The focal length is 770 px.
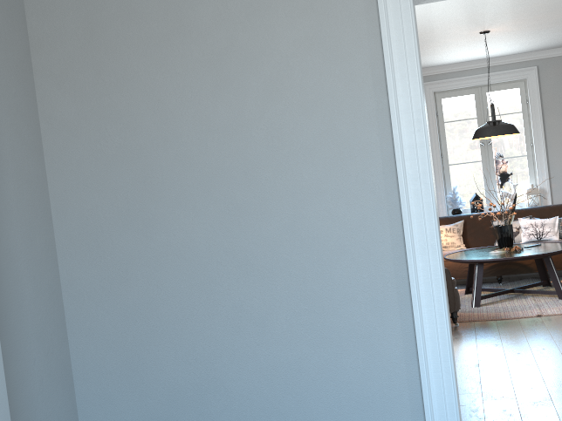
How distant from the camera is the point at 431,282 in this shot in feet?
10.0

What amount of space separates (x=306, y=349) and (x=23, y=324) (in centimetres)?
115

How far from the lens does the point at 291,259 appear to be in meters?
3.19

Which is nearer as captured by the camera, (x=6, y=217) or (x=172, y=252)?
(x=6, y=217)

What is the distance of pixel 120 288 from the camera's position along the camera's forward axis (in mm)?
3371

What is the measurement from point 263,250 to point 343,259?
1.11ft

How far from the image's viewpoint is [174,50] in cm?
326

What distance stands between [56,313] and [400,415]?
5.02ft

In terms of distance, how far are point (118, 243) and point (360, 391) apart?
3.98ft

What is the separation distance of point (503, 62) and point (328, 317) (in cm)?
754

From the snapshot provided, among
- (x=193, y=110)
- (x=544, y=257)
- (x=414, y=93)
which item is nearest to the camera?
(x=414, y=93)

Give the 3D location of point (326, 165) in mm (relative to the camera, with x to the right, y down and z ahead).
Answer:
(186, -184, 3143)

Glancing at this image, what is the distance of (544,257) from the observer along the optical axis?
754 cm

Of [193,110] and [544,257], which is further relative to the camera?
[544,257]

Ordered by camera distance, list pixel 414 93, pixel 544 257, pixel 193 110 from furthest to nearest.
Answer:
pixel 544 257 > pixel 193 110 > pixel 414 93

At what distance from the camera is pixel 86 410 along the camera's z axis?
3.44 metres

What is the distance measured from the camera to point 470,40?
831 centimetres

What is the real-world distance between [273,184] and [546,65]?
757cm

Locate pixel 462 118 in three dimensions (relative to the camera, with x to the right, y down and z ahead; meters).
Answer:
(2.36, -1.20, 10.05)

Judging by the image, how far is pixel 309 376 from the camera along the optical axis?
320 centimetres

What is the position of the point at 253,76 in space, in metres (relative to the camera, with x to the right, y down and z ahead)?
(-0.11, -0.55, 3.19)

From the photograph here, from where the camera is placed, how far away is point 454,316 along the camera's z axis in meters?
6.81

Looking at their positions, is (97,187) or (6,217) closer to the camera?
(6,217)
